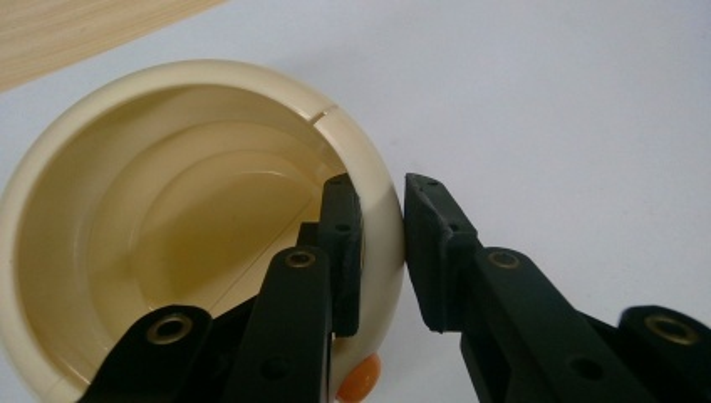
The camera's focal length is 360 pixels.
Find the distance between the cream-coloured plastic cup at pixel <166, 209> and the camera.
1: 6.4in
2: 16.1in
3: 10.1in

1

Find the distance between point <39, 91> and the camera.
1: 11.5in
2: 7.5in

2

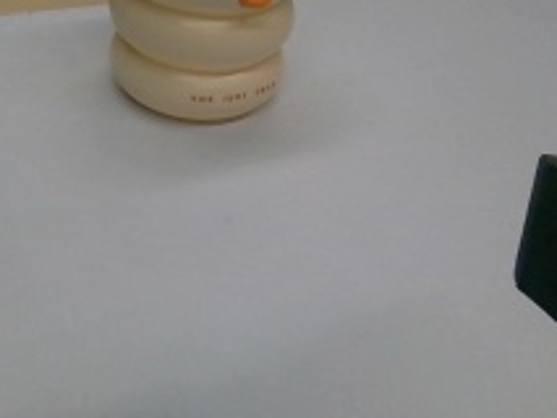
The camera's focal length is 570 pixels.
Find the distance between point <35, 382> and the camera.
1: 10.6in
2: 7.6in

2

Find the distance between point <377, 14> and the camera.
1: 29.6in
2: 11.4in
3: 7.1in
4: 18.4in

4

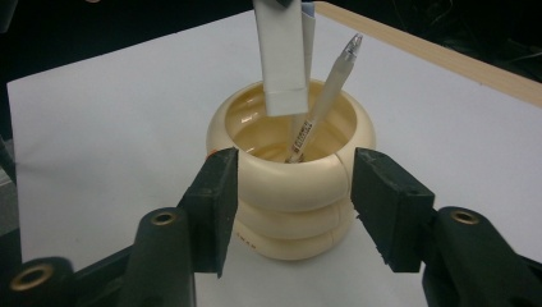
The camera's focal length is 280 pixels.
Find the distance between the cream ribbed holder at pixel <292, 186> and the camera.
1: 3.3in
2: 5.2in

2

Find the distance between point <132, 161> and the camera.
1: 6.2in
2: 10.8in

2

